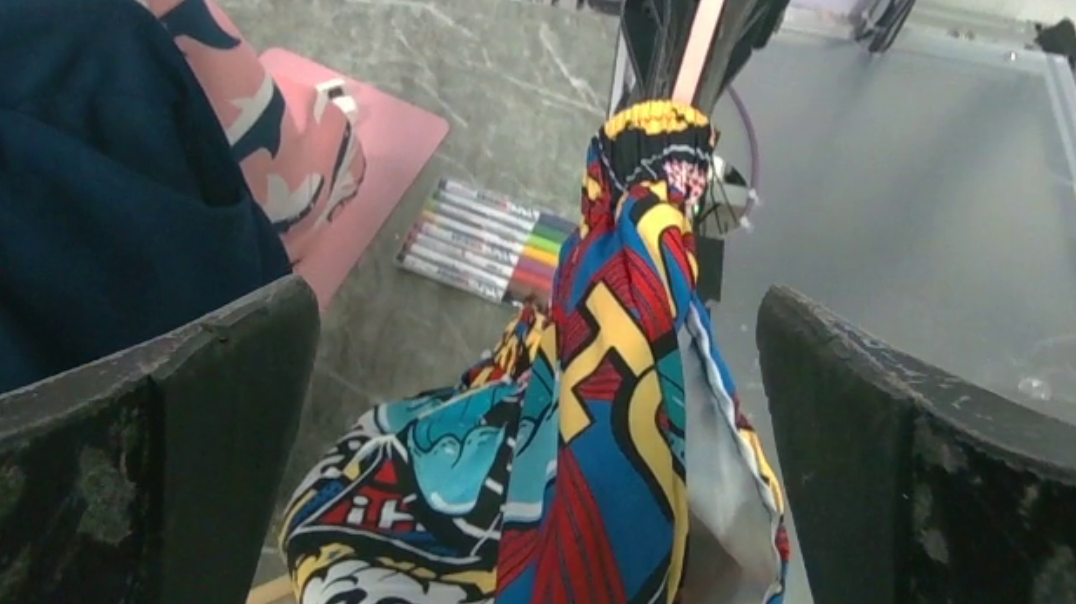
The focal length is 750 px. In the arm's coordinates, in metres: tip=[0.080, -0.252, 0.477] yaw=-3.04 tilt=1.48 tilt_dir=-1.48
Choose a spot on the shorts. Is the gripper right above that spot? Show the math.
Shorts: pixel (639, 357)
Going straight down, the gripper lands at: (493, 586)
Gap right in the picture: about 0.025 m
Gap up in the picture: about -0.005 m (measured parallel to the ground, though from here the point appears above the landing spot)
Picture right, in the arm's axes = (cos(yaw), sin(yaw)) = (cos(-3.04), sin(-3.04)) = (-0.995, -0.101)
Picture up, in the arm's axes = (-sin(yaw), cos(yaw)) = (0.101, -0.995)
Move = gap right * picture right + gap up * picture up = 0.025 * (-0.995, -0.101) + (-0.005) * (0.101, -0.995) = (-0.025, 0.002) m
Goal = tip + move = (0.080, -0.252) + (-0.025, 0.002) = (0.055, -0.250) m
Distance to move = sqrt((-0.025)^2 + 0.002^2) = 0.025 m
Lined up (within 0.02 m)? 0.025 >= 0.02, so no
